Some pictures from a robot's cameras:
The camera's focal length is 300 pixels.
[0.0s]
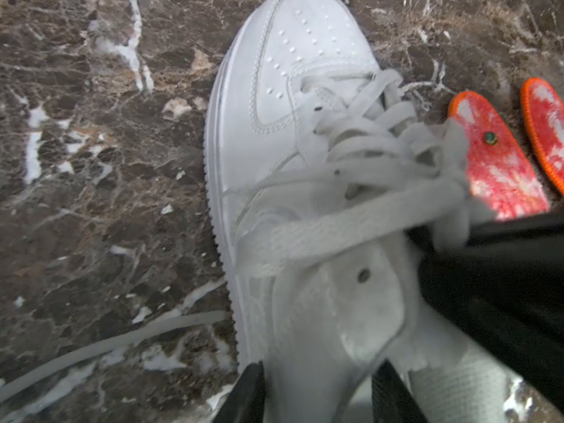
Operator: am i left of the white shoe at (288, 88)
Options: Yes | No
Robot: No
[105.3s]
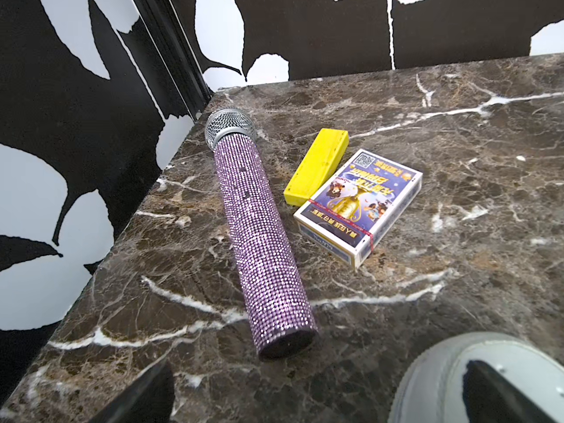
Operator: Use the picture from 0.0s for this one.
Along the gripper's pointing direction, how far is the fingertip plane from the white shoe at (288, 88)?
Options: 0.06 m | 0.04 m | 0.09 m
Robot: 0.09 m
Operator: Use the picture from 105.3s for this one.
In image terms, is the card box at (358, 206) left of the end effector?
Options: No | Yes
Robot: No
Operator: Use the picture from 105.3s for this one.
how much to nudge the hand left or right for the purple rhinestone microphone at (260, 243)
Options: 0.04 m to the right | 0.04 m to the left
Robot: 0.04 m to the left
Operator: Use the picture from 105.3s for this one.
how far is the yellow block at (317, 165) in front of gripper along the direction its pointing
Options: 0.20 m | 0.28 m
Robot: 0.20 m
